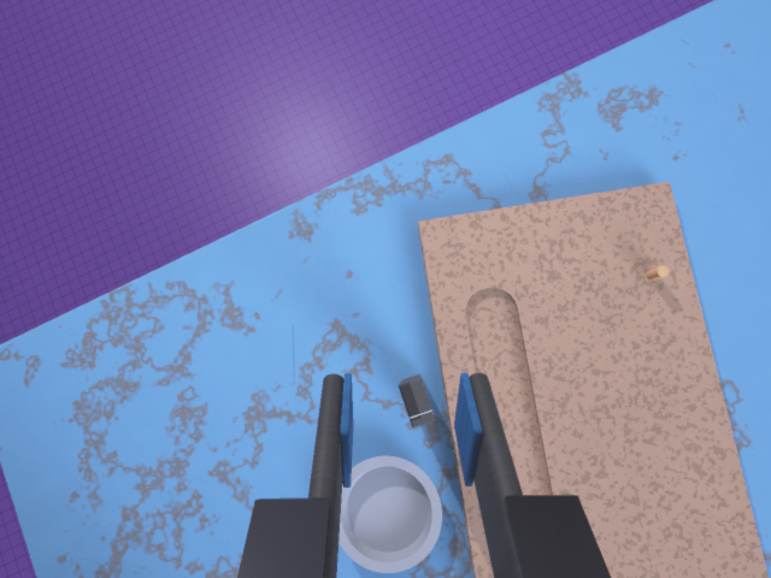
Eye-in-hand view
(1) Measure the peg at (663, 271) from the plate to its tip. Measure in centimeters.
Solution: Approx. 1.0 cm
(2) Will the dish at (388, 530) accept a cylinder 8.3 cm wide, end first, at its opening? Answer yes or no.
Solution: No
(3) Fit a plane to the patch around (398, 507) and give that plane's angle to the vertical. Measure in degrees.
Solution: Approx. 90 degrees
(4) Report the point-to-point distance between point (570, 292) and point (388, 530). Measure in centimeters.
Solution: Approx. 14.0 cm
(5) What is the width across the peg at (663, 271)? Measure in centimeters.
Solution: Approx. 0.5 cm
